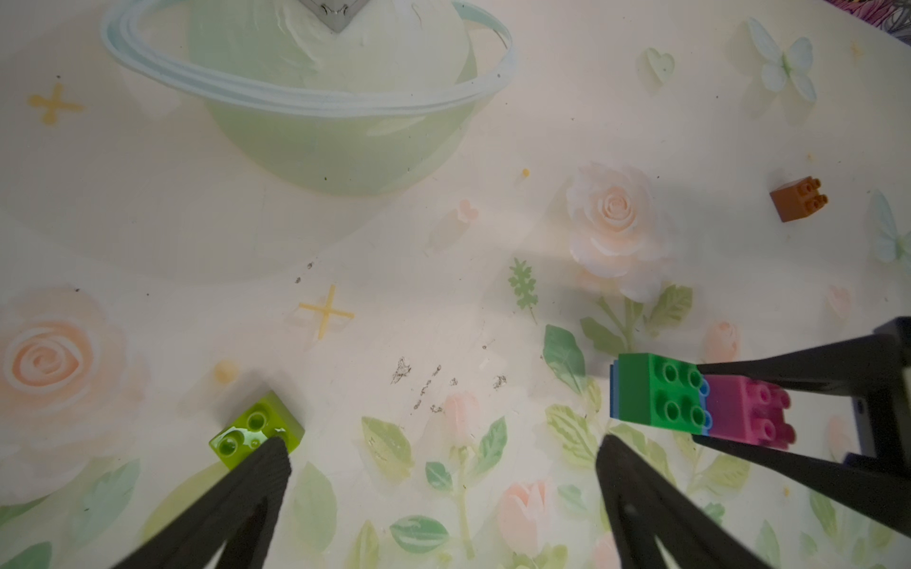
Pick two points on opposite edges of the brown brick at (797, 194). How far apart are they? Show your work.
Real size ≈ 3.4 cm
Endpoints: (792, 183), (807, 216)
Size in the image = √((807 - 792)² + (216 - 183)²) = 36 px
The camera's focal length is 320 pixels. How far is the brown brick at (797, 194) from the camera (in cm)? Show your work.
Depth = focal length × real size / size in the image = 320 × 3.4 / 36 = 30.2 cm
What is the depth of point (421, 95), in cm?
24.5
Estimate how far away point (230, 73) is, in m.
0.212
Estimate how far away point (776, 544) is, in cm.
27.1
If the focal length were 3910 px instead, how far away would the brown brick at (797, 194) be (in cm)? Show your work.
Depth = focal length × real size / size in the image = 3910 × 3.4 / 36 = 369.3 cm
